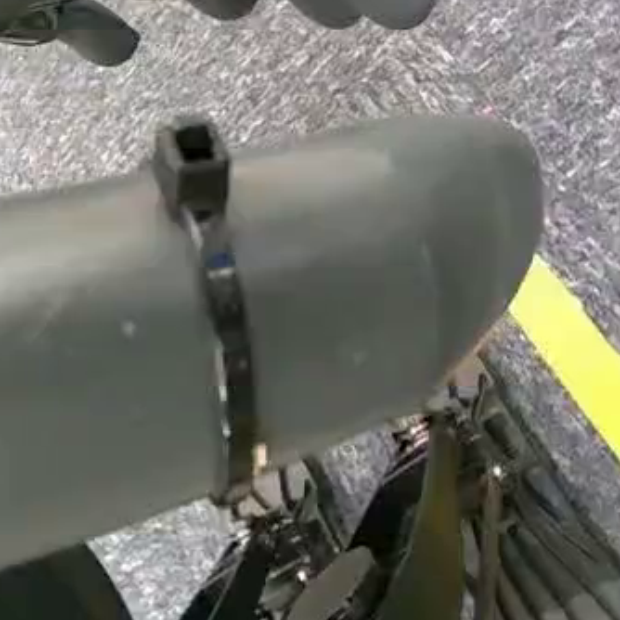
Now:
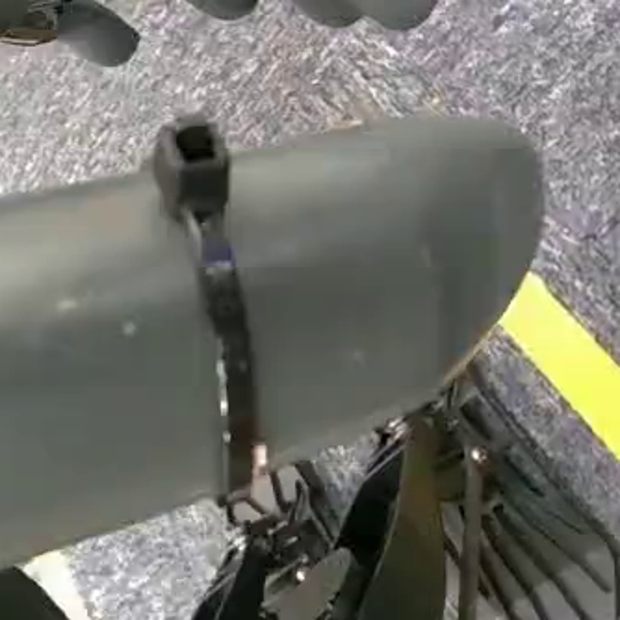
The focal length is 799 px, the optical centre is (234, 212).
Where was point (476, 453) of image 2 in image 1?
[497, 470]
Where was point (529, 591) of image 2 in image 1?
[536, 616]
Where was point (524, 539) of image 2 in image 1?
[537, 562]
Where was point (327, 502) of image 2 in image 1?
[335, 504]
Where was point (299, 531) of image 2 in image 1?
[304, 531]
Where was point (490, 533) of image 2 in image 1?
[503, 553]
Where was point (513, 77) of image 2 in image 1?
[570, 93]
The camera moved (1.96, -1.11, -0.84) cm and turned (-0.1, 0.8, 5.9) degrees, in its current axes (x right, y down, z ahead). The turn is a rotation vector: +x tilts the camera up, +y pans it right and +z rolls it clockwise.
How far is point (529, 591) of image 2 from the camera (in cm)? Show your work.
Same point in image 1: (536, 616)
Lens distortion: small
With the camera's turn undone = (536, 616) rotated by (0.1, -0.8, -5.9) degrees = (563, 580)
Shift in x = 563 - 529 = 34 px
Pixels from centre = 563 - 234 = 329 px
Depth = (focal length × move right - pixels from centre × move ahead) / shift = (799 × 1.96 - 329 × (-0.84)) / 34 = (1566.04 - (-276.36)) / 34 = 1842.4 / 34 = 54.2 cm
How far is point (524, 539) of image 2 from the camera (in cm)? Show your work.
Same point in image 1: (537, 562)
Lens distortion: small
With the camera's turn undone = (537, 562) rotated by (0.1, -0.8, -5.9) degrees = (558, 526)
Shift in x = 558 - 524 = 34 px
Pixels from centre = 558 - 234 = 324 px
Depth = (focal length × move right - pixels from centre × move ahead) / shift = (799 × 1.96 - 324 × (-0.84)) / 34 = (1566.04 - (-272.16)) / 34 = 1838.2 / 34 = 54.1 cm
